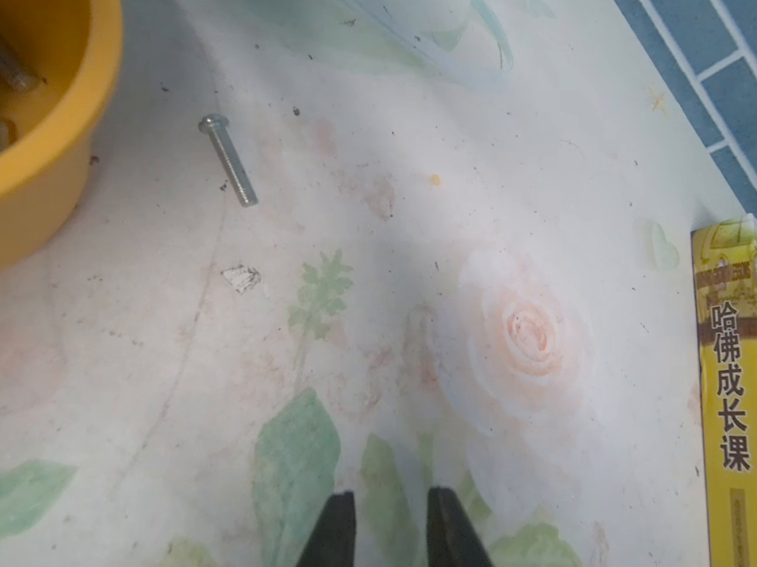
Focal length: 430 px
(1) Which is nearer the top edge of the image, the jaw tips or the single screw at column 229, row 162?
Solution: The single screw at column 229, row 162.
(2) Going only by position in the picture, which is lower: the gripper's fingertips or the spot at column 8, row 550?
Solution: The spot at column 8, row 550.
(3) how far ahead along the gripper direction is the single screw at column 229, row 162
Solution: Roughly 103 millimetres.
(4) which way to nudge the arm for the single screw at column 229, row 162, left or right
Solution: Left.
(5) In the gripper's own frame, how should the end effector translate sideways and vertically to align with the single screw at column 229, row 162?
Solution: Left by 61 millimetres, up by 46 millimetres.
